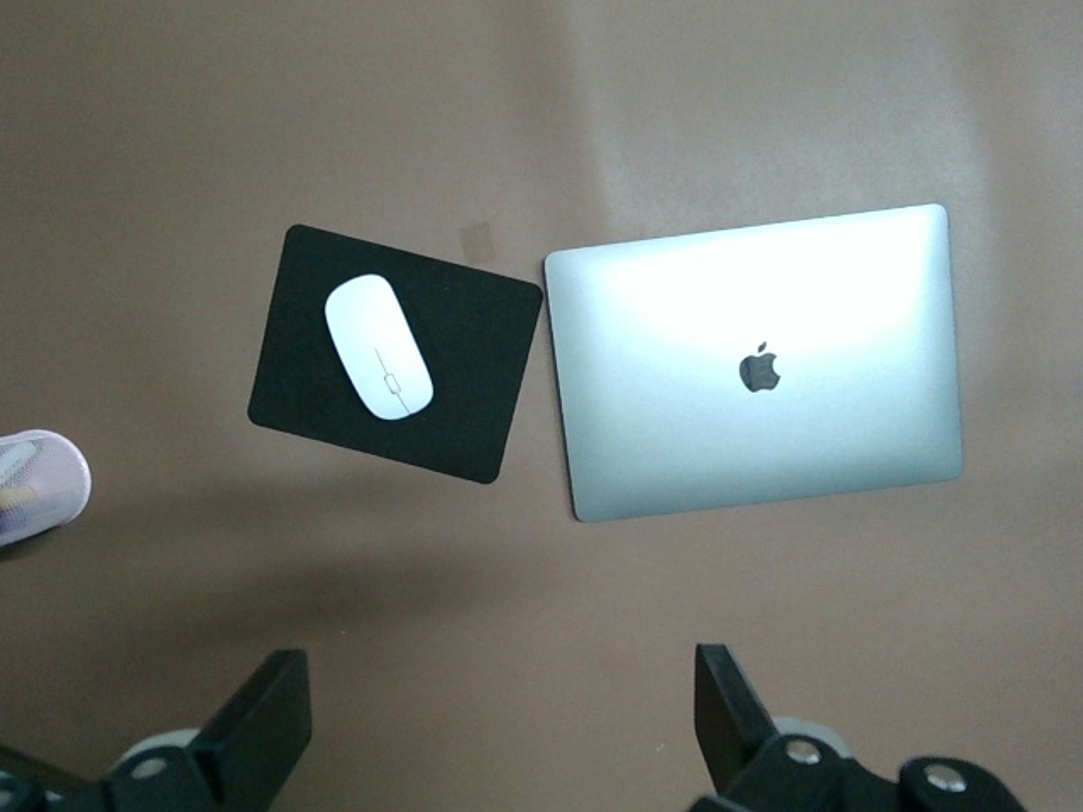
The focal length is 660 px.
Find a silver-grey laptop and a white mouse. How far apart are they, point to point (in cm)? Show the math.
Silver-grey laptop: pixel (765, 362), depth ≈ 50.1 cm
White mouse: pixel (366, 322), depth ≈ 49.1 cm
Offset in the image plane ≈ 30.4 cm
Depth offset = 50.1 - 49.1 = 1.0 cm
Distance = sqrt(offset in the image plane^2 + depth offset^2) = sqrt(30.4^2 + 1.0^2) = 30.4 cm
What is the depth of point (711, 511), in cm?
52.1
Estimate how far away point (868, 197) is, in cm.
49.1
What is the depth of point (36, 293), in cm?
52.1
